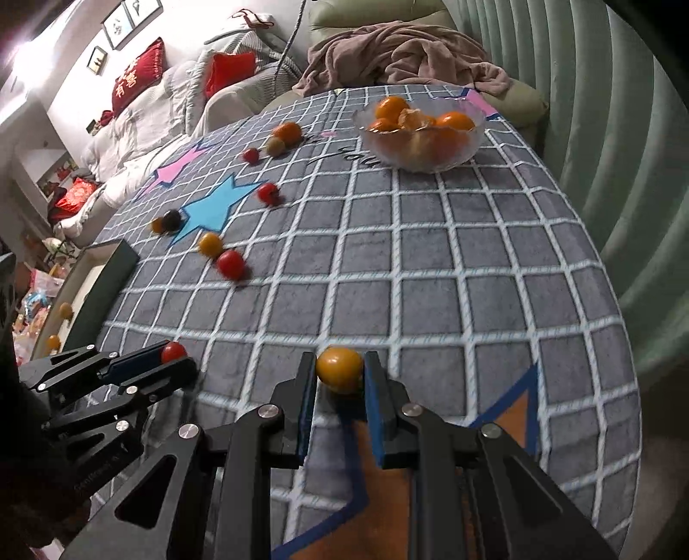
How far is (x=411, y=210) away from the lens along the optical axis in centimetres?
18.7

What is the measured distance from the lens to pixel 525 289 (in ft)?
0.42

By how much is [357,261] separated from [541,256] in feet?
0.42

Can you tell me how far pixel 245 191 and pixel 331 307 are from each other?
0.646 ft

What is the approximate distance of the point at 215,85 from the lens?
2.639 feet

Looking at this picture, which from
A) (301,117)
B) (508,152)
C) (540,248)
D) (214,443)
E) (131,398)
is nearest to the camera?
(214,443)

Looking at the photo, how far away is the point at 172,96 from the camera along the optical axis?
115.6cm

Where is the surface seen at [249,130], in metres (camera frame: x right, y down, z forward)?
(-0.175, -0.326, 0.433)

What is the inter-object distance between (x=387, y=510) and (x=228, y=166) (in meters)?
0.42

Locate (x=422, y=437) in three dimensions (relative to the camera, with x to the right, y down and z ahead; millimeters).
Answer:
(24, 41, 65)

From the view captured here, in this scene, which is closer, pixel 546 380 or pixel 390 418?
pixel 390 418

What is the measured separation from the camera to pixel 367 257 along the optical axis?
17.1 centimetres

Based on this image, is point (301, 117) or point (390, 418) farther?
point (301, 117)

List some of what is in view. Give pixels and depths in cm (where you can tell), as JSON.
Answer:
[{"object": "glass bowl", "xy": [421, 131]}, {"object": "round counter", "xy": [452, 266], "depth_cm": 15.1}, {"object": "mauve blanket", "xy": [405, 55]}, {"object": "orange fruit", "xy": [339, 369], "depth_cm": 10.9}]

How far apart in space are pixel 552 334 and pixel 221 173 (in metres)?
0.41

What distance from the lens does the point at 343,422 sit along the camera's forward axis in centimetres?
11.7

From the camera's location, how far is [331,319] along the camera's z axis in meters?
0.15

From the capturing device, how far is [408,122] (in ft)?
0.62
